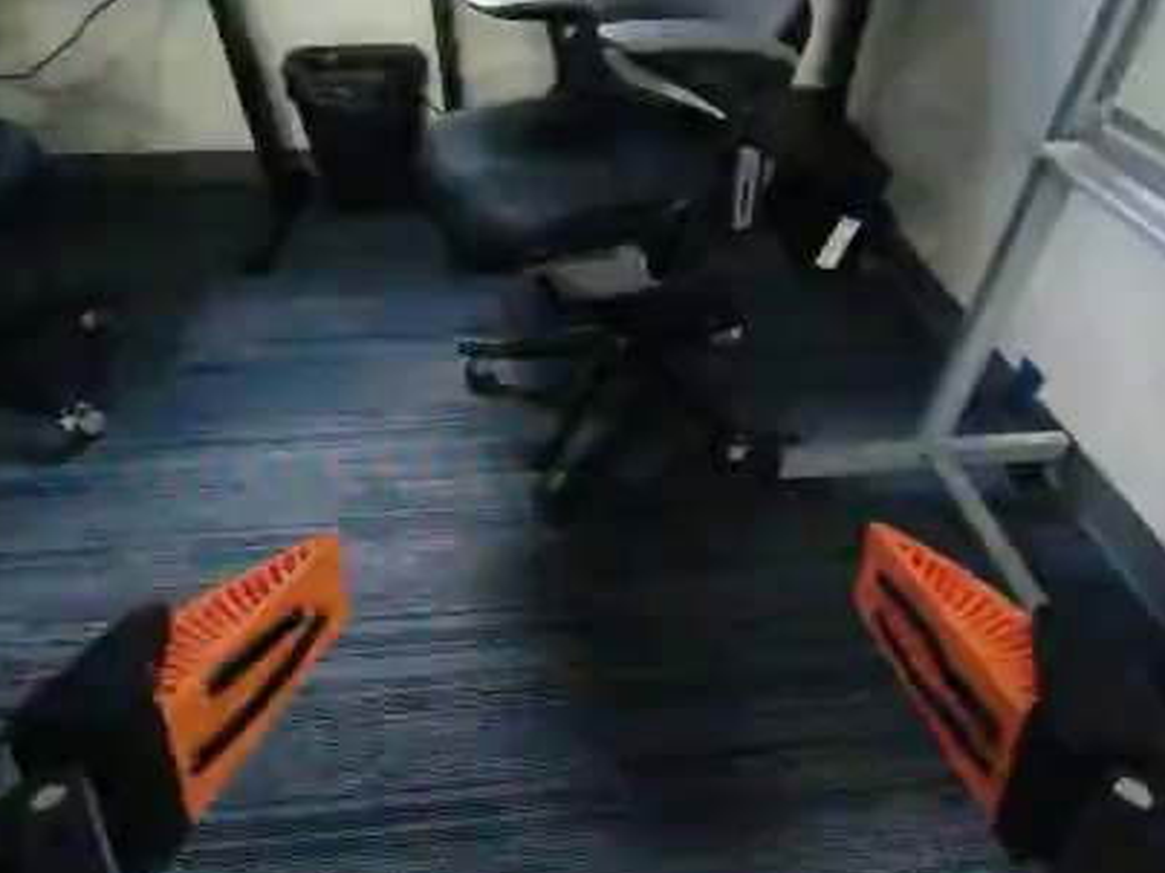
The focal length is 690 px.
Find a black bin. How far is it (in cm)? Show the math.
Pixel: (362, 114)
Opposite edges: (354, 44), (354, 212)
Apparent span = 212 − 44 = 168 px
Actual span ≈ 45.4 cm
Depth = focal length × actual span / apparent span = 690 × 45.4 / 168 = 186.5 cm
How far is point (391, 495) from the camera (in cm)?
124.3
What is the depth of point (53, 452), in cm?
130.5
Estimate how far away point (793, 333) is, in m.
1.632
